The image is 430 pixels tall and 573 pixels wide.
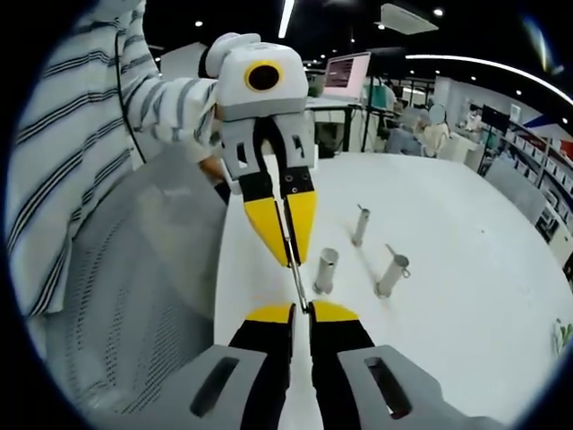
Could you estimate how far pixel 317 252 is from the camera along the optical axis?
28.1 centimetres

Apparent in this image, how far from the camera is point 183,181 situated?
0.944ft

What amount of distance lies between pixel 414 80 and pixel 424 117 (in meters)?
3.411

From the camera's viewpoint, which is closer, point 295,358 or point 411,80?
point 295,358

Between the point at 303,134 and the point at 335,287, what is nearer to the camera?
the point at 303,134

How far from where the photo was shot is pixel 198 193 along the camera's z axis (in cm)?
31.5

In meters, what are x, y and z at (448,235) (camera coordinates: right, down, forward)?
(0.320, 0.033, 0.304)

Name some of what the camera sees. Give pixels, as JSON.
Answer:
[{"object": "cotter pin", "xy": [296, 278]}]

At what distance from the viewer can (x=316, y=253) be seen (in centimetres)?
27.7

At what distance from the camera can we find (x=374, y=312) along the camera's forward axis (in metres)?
0.200

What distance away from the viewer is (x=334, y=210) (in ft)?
1.190

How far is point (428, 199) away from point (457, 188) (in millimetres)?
233

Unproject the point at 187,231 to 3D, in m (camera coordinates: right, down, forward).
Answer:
(-0.170, 0.019, 0.263)

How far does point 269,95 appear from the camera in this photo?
12.5cm

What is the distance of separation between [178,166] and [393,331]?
0.412 m

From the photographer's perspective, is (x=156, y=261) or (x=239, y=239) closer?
(x=156, y=261)

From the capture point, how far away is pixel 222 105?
0.409 ft

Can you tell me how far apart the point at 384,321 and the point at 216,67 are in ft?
1.023
